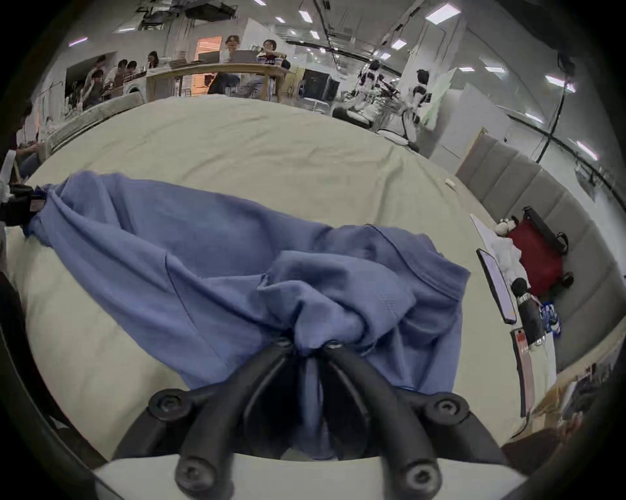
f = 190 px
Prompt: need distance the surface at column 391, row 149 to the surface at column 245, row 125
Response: Around 51cm, point to point.

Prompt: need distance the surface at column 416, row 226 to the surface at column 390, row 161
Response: Around 29cm, point to point.

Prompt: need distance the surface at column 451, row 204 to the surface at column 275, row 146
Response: Around 45cm, point to point.

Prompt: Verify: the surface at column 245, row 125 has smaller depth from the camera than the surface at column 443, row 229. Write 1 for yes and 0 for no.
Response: 0

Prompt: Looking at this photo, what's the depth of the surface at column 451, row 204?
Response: The surface at column 451, row 204 sits about 39cm away.

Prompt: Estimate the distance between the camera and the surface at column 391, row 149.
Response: Its depth is about 58cm.

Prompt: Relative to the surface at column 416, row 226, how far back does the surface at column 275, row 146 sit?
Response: Something like 5cm.

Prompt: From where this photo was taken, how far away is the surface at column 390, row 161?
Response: It's roughly 44cm from the lens.

